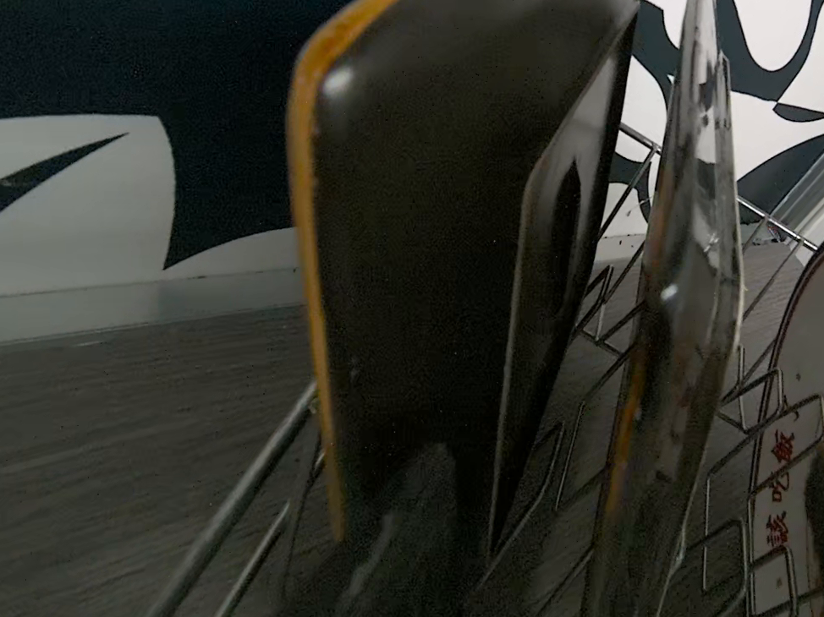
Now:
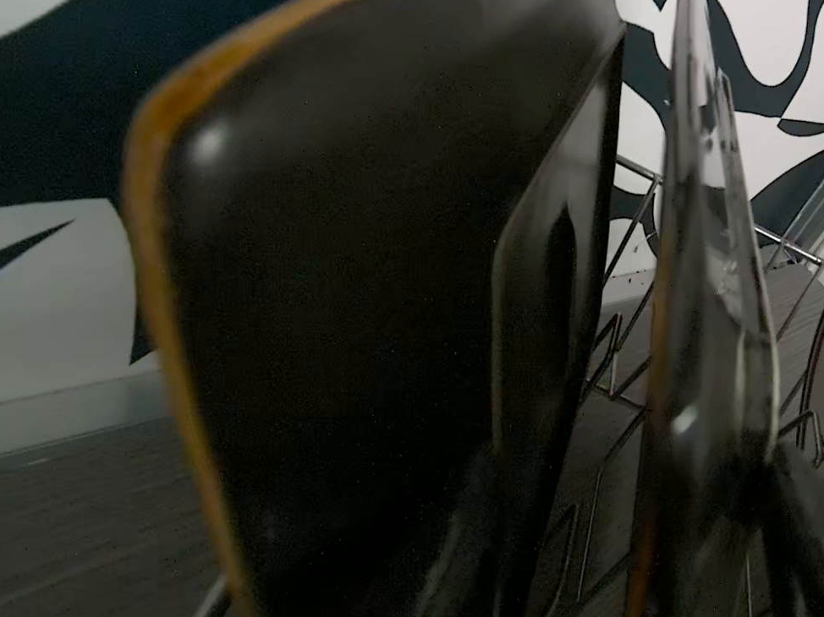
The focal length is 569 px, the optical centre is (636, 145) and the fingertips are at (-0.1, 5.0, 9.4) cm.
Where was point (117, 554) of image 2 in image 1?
[159, 428]
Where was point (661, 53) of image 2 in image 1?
[670, 31]
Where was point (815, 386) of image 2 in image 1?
[783, 349]
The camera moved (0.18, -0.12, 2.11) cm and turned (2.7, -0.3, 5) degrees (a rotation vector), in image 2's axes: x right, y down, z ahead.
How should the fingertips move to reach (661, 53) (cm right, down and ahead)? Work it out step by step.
Match in image 1: (670, 31)
Lens distortion: small
With the camera's turn undone = (670, 31) rotated by (-2.7, 0.3, -5) degrees = (664, 56)
Parallax in x = 664 − 661 = 3 px, too small to triangulate
Depth by eye ≈ 32.9 cm
Right of the camera ≈ 1.5 cm
Down from the camera ≈ -5.0 cm
From the fingertips = (right, down, depth) − fingertips = (1.5, -5.0, 32.9) − (-0.1, 5.0, 9.4) = (1.6, -10.0, 23.5) cm
Would the fingertips close on that exact spot? no
